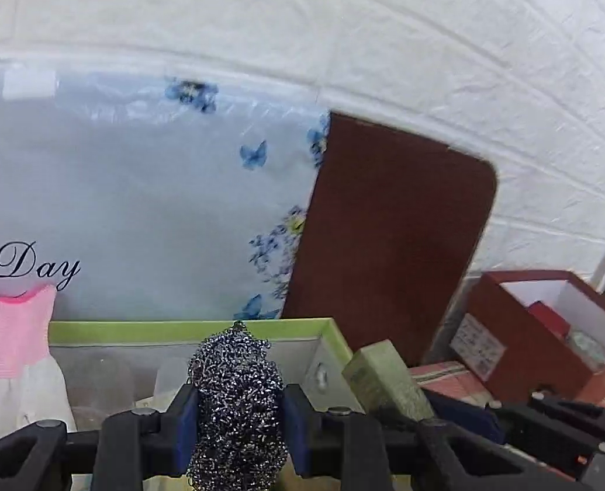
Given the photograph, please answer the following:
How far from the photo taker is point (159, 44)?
0.23 m

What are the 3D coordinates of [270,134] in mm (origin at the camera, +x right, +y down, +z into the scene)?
(-19, -70, 269)

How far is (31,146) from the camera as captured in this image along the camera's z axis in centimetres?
20.2

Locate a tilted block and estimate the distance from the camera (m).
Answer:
[388, 378], 0.199 m

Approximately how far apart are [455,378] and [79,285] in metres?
0.41

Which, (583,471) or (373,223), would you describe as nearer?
(583,471)

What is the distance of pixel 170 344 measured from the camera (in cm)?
28.8

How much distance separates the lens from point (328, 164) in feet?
0.99

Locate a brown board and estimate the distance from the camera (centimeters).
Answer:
(394, 244), 36.9 centimeters

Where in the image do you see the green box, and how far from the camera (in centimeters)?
(142,328), 27.4 centimeters

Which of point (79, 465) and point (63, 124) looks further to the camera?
point (63, 124)

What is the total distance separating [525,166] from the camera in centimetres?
44.3

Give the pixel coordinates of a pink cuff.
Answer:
[5, 361]

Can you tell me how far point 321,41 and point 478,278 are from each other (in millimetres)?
349

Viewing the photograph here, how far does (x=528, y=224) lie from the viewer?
0.50 metres

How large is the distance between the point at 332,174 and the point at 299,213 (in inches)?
1.45

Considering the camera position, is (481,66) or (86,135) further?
(481,66)

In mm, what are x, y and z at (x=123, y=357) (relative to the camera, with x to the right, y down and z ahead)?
(-124, 77, 276)

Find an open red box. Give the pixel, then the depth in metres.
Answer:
(540, 337), 0.403 metres

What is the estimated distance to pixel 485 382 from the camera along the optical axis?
46.0cm

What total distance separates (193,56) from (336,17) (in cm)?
10.4

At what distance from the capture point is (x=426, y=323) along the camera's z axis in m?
0.45
